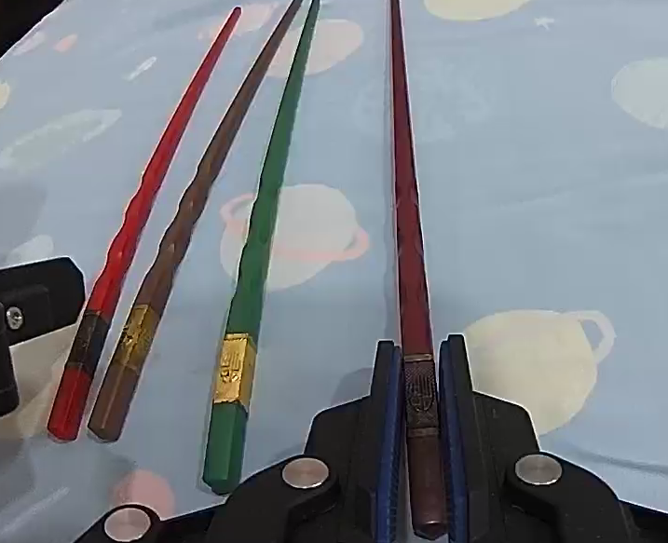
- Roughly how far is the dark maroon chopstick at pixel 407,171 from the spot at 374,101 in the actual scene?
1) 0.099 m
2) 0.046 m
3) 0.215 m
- 2) 0.046 m
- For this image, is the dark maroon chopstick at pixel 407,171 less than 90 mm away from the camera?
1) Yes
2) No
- 2) No
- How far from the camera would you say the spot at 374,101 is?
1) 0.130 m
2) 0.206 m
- 2) 0.206 m
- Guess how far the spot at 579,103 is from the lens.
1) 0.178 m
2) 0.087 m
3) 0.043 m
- 1) 0.178 m
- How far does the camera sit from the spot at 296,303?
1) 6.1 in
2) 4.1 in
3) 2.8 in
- 1) 6.1 in
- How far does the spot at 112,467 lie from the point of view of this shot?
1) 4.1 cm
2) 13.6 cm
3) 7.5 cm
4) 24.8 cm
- 2) 13.6 cm
